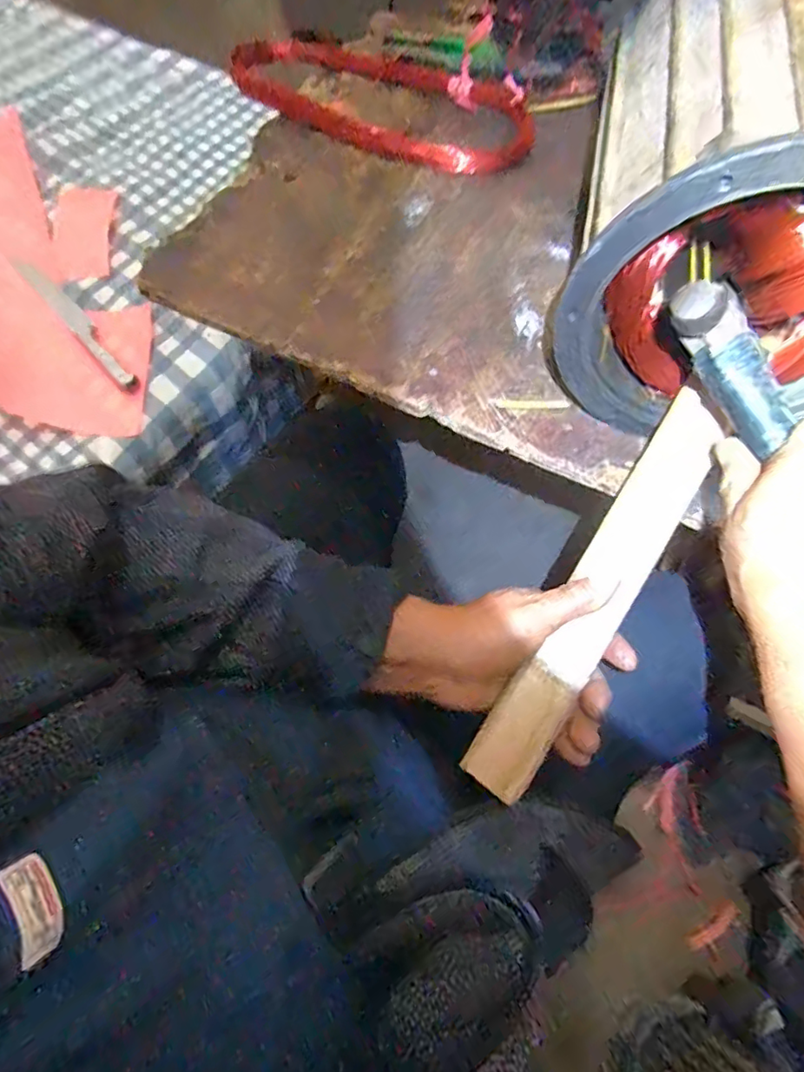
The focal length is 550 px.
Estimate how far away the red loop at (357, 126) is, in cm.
56.6
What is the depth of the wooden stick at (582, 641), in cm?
37.0
